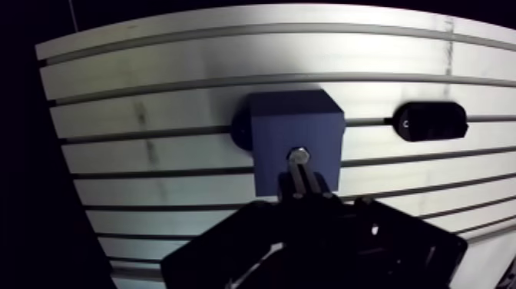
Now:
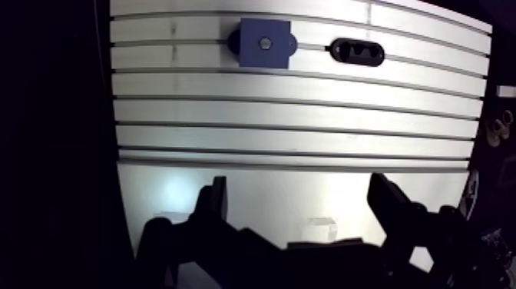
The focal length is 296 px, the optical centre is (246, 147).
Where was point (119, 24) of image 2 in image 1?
[64, 111]
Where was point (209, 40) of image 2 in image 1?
[199, 128]
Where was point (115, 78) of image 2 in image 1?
[80, 185]
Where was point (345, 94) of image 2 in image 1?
[408, 180]
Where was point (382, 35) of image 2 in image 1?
[466, 89]
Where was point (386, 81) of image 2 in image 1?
[462, 150]
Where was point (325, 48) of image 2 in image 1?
[385, 120]
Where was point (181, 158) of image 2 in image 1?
hidden
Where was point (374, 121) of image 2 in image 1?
[441, 203]
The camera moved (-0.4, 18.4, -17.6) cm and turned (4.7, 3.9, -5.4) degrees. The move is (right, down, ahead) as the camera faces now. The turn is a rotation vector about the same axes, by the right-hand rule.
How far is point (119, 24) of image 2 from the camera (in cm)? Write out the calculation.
In image 1: (64, 111)
Lens distortion: too large to triangulate
Depth by eye ≈ 46.4 cm
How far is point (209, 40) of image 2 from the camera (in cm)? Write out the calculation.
In image 1: (199, 128)
Lens distortion: too large to triangulate
Depth by eye ≈ 48.5 cm
